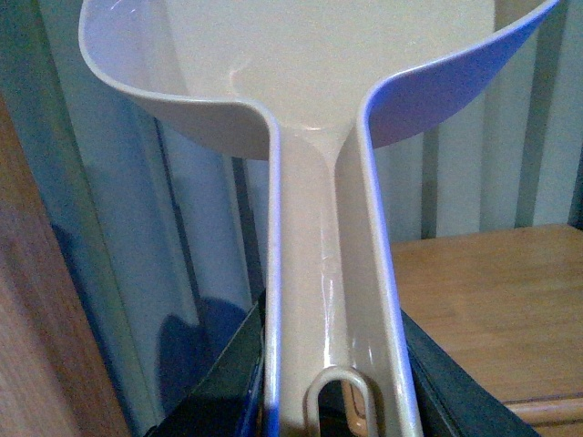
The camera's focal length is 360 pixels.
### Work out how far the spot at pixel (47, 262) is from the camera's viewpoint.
10.8 inches

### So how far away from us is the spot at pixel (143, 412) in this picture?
34.1 inches

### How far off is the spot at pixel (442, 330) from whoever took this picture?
19.1 inches

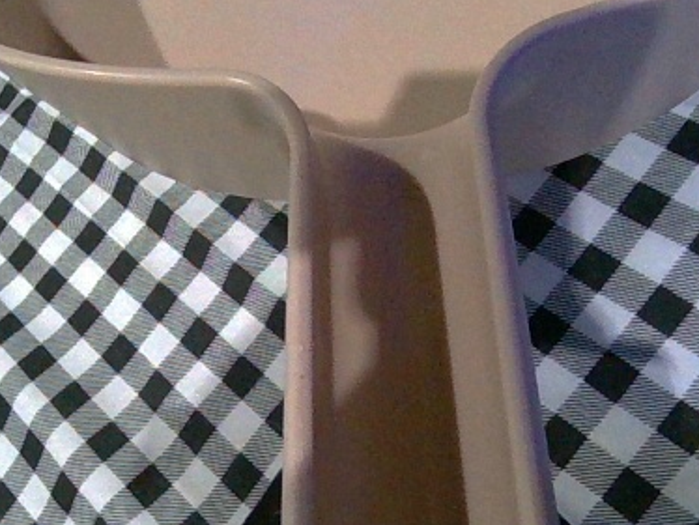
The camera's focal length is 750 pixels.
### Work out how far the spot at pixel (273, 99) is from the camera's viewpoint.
4.2 inches

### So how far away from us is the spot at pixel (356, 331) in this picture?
4.1 inches

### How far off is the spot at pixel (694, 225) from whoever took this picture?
7.5 inches

